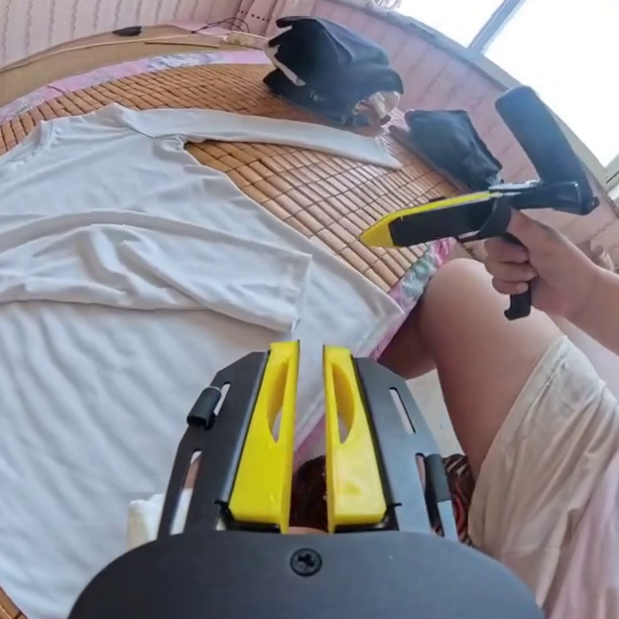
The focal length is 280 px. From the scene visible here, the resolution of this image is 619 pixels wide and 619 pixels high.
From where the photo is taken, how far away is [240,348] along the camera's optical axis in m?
0.217

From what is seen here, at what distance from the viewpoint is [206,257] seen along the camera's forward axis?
25.1 cm

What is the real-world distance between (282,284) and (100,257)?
0.171m

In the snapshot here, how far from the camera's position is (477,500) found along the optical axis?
0.210 m

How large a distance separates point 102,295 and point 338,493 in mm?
230

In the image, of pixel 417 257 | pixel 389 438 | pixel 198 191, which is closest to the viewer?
pixel 389 438

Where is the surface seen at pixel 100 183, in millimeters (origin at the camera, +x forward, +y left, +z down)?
(263, 246, -157)

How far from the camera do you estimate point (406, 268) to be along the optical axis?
0.352 meters

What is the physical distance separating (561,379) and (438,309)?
0.184m

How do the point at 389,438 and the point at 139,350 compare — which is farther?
the point at 139,350

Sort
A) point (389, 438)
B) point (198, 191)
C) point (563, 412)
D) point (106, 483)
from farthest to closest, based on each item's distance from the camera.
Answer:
point (198, 191) > point (563, 412) > point (106, 483) > point (389, 438)

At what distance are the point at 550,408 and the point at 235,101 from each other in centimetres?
68.9

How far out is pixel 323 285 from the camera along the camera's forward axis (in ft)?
0.922

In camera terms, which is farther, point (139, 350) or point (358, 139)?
point (358, 139)

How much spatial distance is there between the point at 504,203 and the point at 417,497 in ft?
0.664

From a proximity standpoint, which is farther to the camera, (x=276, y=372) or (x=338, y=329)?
(x=338, y=329)

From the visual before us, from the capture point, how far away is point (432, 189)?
0.525 metres

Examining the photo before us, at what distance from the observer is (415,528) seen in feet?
0.161

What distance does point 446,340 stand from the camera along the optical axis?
0.335 metres

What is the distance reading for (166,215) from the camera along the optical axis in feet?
0.856

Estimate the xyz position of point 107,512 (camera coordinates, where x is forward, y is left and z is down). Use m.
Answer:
(0.124, 0.136, 0.128)

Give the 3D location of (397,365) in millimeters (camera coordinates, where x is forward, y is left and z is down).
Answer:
(478, -157, 98)

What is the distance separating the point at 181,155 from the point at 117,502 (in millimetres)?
382
